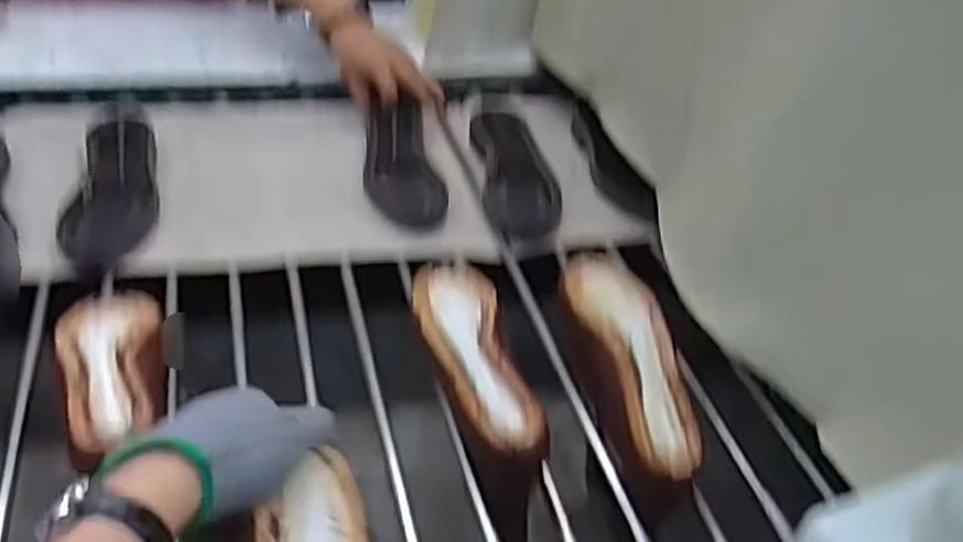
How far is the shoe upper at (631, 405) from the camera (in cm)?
73.4
